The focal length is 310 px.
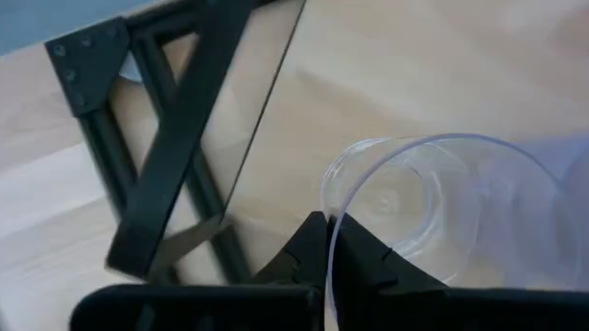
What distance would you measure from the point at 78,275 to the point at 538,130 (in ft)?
1.14

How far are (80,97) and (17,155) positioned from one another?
0.208 feet

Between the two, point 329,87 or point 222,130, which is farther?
point 222,130

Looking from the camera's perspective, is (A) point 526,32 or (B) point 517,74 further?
(A) point 526,32

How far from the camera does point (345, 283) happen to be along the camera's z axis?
0.249 ft

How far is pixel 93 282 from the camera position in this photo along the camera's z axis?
22.8 cm

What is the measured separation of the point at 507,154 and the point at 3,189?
358mm

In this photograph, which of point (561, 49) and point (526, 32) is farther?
point (526, 32)

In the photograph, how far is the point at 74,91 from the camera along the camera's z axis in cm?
21.7

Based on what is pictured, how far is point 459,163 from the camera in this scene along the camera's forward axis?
0.690ft

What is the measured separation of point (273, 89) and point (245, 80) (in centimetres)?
5.1

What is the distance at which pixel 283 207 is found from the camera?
7.92 inches

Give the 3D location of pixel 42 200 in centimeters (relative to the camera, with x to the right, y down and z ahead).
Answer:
(-18.1, 2.5, 22.3)

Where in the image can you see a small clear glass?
(421, 195)

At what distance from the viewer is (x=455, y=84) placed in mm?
211

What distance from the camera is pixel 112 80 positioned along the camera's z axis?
0.722 feet

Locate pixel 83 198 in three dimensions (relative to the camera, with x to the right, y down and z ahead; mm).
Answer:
(-152, 24, 224)

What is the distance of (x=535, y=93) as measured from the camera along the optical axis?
0.21m
